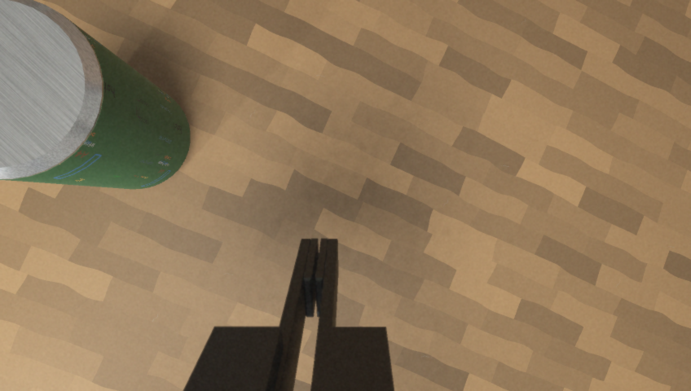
[request] Distance, the can at (80, 108) to the spot at pixel (626, 168)? Round it.
[reply] Approximately 37 centimetres
[request] If I'm looking through this camera, how far away is the can at (80, 108)? Round it.
[reply] Approximately 13 centimetres
[request] How far would I have to move to get from the spot at pixel (287, 209) to the spot at pixel (450, 28) in a straight line? Round it.
[reply] Approximately 19 centimetres
